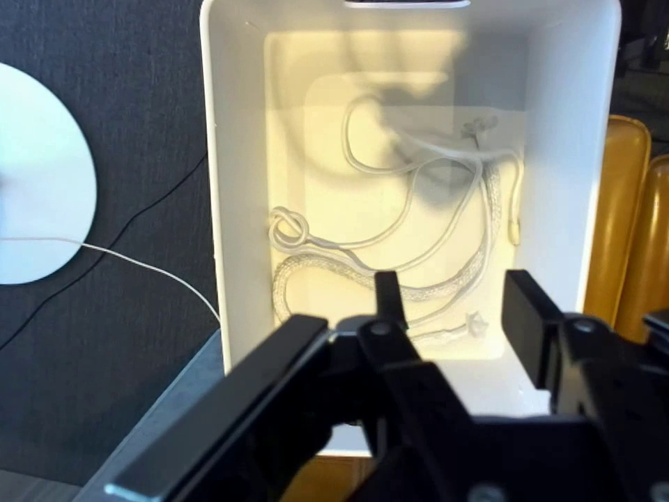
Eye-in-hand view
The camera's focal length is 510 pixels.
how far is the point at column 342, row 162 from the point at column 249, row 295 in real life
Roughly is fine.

The distance is about 7 in.

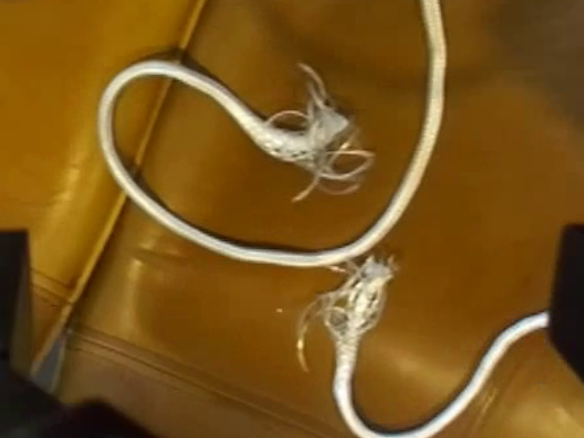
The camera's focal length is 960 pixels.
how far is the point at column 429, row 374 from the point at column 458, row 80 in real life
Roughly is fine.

The distance is about 6 in.

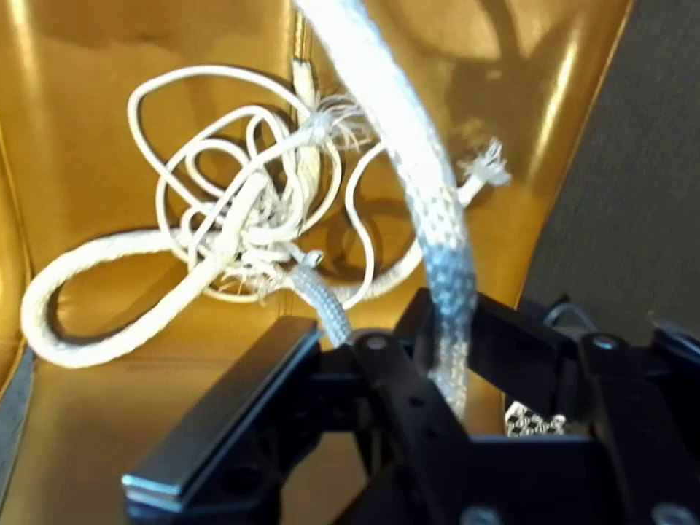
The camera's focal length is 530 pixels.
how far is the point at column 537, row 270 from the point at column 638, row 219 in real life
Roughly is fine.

The distance is about 10 in.

